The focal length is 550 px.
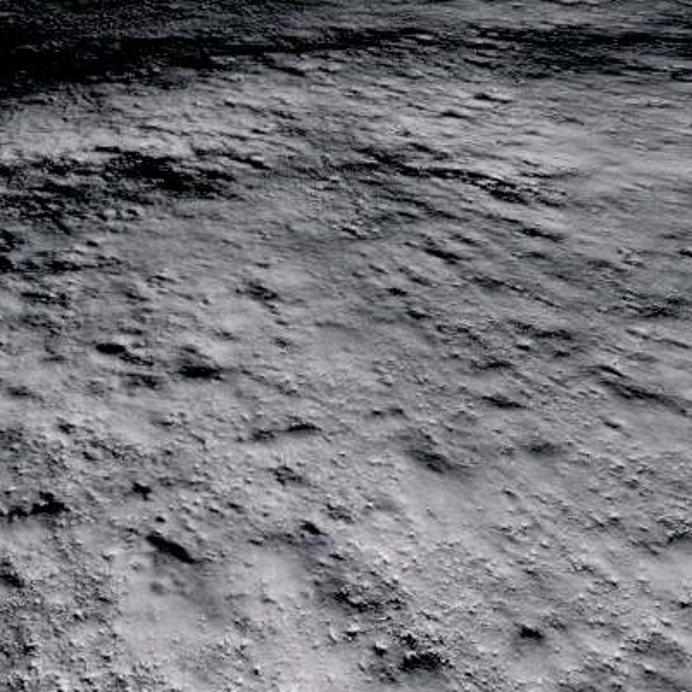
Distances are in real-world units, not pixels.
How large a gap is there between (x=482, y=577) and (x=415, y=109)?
21.7 meters

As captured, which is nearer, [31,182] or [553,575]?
[553,575]

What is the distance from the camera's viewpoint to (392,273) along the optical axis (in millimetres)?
13932

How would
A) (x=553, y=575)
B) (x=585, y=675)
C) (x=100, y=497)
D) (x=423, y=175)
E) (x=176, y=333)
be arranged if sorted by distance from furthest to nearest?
(x=423, y=175) > (x=176, y=333) > (x=100, y=497) > (x=553, y=575) > (x=585, y=675)

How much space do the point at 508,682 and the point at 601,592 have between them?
1783 millimetres

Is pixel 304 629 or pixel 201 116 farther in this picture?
pixel 201 116

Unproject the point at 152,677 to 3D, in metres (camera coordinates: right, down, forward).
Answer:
(-2.28, 3.85, 6.76)

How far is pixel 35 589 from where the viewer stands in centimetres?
767

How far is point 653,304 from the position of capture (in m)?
12.6

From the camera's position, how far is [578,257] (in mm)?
14280

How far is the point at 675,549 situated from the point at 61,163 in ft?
78.1

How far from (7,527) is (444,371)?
7.79m

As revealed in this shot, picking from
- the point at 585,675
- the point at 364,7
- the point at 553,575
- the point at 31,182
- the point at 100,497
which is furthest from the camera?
the point at 364,7

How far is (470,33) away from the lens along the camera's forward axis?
112 feet

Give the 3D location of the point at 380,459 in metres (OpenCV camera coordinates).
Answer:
(0.56, 1.83, 9.29)

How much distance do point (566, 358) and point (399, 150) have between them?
12.3 metres

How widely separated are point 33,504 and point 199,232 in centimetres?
953

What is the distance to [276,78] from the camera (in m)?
29.0

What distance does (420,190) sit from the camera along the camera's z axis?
58.5ft

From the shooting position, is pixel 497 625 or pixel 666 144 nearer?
pixel 497 625

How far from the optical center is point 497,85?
2697 centimetres

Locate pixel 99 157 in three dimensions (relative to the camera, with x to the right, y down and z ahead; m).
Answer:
(-10.21, -7.82, 22.01)

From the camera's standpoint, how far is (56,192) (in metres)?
19.5
